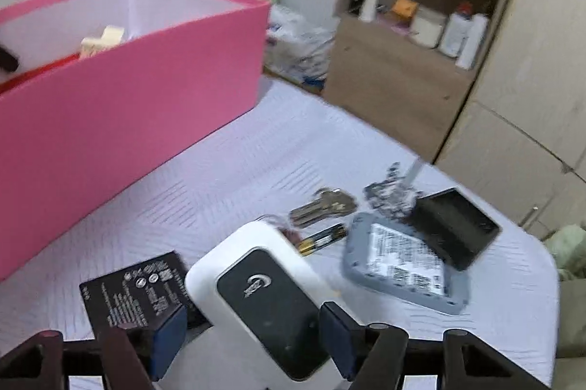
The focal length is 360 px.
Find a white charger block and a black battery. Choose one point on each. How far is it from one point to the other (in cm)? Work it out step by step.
White charger block: at (238, 269), depth ~ 18.4 cm
Black battery: at (142, 292), depth ~ 19.2 cm
Difference in the image plane ~ 5.6 cm
Depth difference = 19.2 - 18.4 = 0.8 cm
Total distance = sqrt(difference in the image plane**2 + depth difference**2) = sqrt(5.6**2 + 0.8**2) = 5.7 cm
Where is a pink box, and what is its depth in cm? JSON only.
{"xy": [8, 177], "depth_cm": 15.5}
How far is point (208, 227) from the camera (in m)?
0.235
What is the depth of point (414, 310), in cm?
21.4
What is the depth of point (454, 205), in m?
0.251
